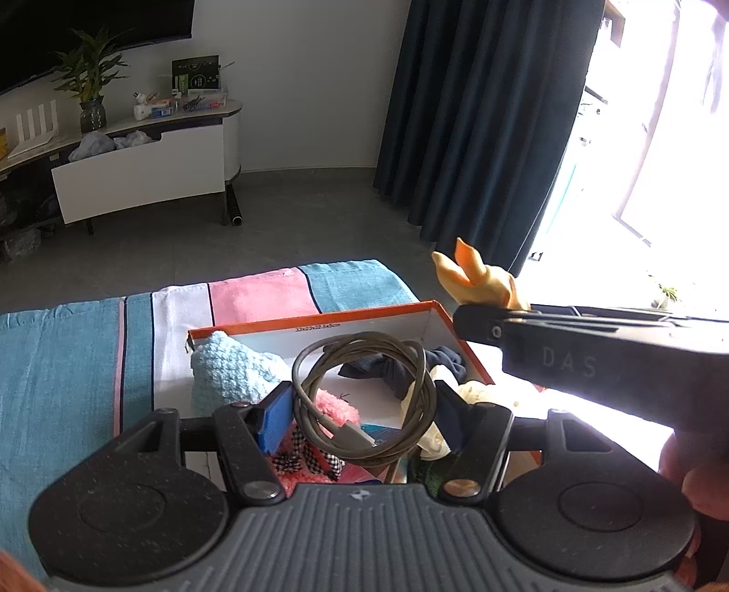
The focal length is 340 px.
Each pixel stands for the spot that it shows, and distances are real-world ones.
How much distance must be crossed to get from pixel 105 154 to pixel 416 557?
100.2 cm

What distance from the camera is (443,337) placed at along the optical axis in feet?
0.907

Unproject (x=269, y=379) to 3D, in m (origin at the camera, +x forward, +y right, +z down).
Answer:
(0.189, -0.061, 0.041)

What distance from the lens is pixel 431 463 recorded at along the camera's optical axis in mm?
181

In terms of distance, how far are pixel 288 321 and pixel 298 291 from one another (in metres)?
0.077

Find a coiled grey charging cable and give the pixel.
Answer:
[361, 400]

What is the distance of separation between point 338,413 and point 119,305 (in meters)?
0.254

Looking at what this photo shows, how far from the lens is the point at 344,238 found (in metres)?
1.193

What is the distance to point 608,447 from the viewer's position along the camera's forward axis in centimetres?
6.8

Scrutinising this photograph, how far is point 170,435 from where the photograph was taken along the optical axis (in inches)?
2.89

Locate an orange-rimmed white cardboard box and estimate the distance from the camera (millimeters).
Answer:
(319,318), 250 millimeters

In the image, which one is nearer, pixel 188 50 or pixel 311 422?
pixel 311 422

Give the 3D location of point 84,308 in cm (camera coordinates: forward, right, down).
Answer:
(24.6, -28.7, -0.1)

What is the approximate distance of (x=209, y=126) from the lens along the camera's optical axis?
71.6 cm

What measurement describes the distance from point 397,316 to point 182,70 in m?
1.090

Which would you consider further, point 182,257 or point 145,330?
point 182,257

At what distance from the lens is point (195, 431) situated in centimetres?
8.3

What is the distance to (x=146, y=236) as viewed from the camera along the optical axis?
102.1 cm

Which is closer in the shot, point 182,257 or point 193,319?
point 193,319
